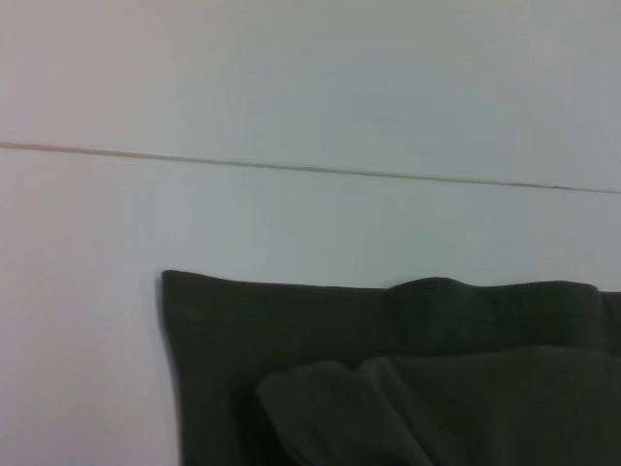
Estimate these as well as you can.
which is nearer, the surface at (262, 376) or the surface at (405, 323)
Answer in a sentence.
Of the surface at (262, 376) and the surface at (405, 323), the camera is closer to the surface at (262, 376).
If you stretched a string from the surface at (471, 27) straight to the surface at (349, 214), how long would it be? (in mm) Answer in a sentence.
The distance of the surface at (471, 27) from the surface at (349, 214) is about 264 mm.
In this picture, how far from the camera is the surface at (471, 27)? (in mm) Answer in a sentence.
The estimated depth of the surface at (471, 27) from the camera is 490 mm.
